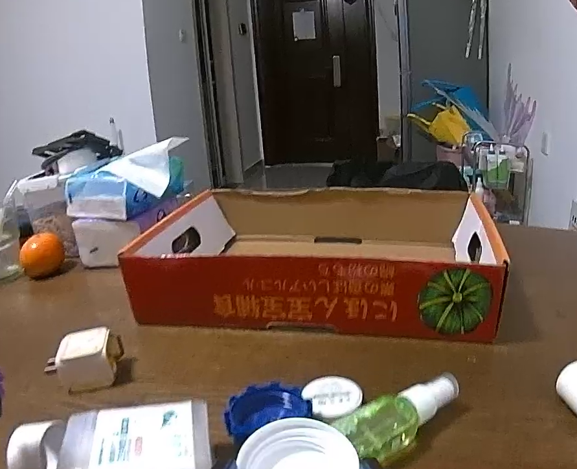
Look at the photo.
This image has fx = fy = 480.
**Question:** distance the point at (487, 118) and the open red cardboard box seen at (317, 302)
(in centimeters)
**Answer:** 275.9 centimeters

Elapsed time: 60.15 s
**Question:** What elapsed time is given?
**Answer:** The elapsed time given is 60.15 s.

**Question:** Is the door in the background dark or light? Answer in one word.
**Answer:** Dark

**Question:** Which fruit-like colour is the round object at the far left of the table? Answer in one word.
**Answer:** Orange

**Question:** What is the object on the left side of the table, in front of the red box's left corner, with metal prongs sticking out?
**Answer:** A white plug adapter

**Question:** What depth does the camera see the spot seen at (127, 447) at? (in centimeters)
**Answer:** 21.9 centimeters

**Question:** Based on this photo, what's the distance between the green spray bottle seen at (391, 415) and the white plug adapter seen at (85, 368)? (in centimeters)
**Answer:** 23.0 centimeters

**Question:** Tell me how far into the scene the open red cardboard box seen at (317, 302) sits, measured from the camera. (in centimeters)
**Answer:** 38.3 centimeters

